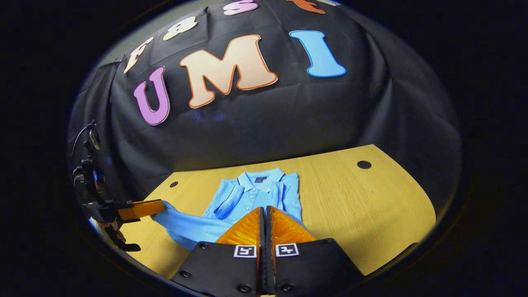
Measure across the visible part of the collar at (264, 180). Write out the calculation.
Physical size: about 14.3 cm
Opposite edges: (239, 184), (280, 179)
Size in pixels = sqrt((280 - 239)^2 + (184 - 179)^2) = 41 px
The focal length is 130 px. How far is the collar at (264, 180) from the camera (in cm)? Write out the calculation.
Distance from the camera = focal length * physical size / size in pixels = 130 * 14.3 / 41 = 45.3 cm
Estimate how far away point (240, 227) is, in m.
0.10
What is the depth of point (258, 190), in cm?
39.5
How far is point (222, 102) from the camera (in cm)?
43.9
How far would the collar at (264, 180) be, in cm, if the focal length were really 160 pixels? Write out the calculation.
Distance from the camera = focal length * physical size / size in pixels = 160 * 14.3 / 41 = 55.8 cm
